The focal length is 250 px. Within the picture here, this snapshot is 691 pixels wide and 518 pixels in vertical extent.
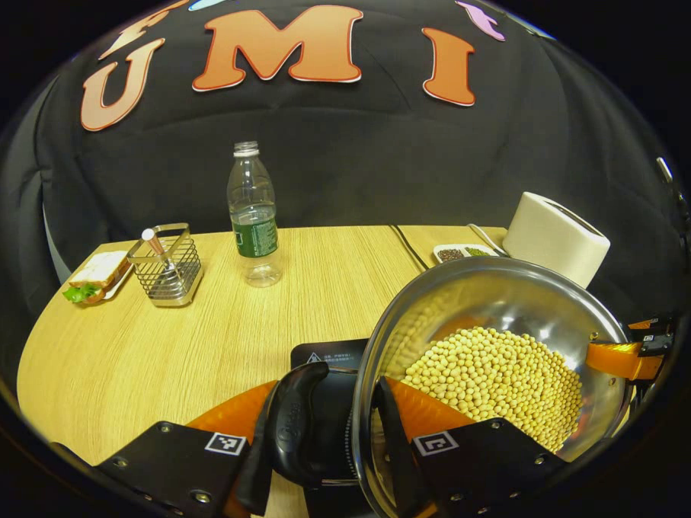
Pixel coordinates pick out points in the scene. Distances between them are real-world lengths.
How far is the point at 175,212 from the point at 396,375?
63.9 cm

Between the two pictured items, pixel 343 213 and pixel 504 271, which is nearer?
pixel 504 271

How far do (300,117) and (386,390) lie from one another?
1.778 ft

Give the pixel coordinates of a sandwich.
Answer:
[93,273]

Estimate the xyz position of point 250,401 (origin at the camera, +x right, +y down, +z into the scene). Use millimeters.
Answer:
(-46, 81, 96)

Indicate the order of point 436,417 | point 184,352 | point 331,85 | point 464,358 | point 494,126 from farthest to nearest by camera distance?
point 494,126 > point 331,85 > point 184,352 > point 464,358 > point 436,417

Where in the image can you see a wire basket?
[166,254]

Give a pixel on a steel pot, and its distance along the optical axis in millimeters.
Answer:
[501,292], 200 millimeters

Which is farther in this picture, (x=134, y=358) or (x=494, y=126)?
(x=494, y=126)

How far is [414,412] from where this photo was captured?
87mm

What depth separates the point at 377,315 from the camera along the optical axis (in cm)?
29.3

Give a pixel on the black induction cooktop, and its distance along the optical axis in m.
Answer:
[330, 355], 0.199 m

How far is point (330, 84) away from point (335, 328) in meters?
0.525

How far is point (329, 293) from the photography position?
1.073 ft

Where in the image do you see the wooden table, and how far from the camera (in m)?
(143,369), 0.185 m

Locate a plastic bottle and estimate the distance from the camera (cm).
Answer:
(254, 216), 28.1 cm

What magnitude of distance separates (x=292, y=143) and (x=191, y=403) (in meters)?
0.545

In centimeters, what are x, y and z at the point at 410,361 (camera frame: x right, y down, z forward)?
(5.5, 9.5, 18.0)

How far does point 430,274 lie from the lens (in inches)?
6.89

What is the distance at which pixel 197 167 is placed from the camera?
45.6 centimetres

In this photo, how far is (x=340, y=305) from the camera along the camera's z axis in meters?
0.308

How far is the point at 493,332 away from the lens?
199 millimetres

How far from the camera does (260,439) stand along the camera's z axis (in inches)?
2.49
